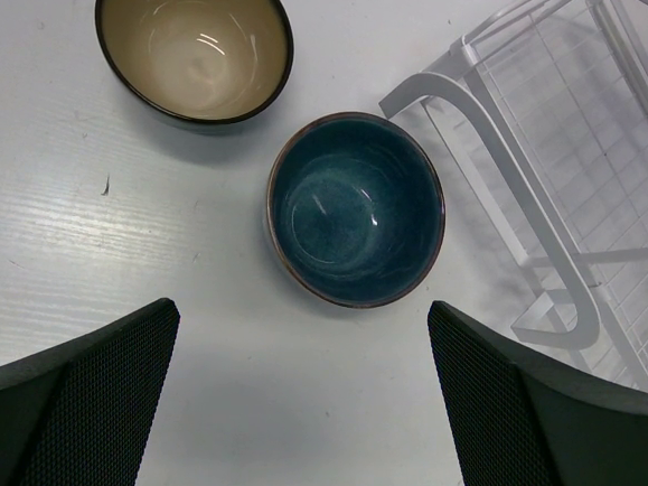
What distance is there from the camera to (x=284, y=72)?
0.30 metres

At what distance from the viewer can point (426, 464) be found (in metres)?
0.38

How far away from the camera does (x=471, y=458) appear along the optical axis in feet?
0.35

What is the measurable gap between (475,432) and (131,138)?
0.30m

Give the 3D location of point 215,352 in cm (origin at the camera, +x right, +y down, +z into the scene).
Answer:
(-8.1, 8.2, 32.5)

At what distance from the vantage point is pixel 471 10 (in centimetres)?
45.8

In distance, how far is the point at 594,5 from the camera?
526mm

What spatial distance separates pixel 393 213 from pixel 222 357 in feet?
0.59

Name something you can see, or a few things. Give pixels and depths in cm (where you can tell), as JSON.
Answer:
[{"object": "dark blue bowl", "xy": [355, 208], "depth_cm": 37.3}, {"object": "dish rack", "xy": [545, 248]}]

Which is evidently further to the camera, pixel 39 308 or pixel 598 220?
pixel 598 220

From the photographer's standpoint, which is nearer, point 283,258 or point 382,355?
point 283,258

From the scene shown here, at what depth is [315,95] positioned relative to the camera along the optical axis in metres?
0.38

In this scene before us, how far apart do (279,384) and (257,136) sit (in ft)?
0.65

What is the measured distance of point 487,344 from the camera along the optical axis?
10.1 cm

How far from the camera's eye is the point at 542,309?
0.37 m

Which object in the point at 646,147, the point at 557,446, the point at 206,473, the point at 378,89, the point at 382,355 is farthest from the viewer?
the point at 646,147

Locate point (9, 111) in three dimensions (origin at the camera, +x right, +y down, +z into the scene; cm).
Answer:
(-21.3, -8.9, 29.3)

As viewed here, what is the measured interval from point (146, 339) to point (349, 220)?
263mm
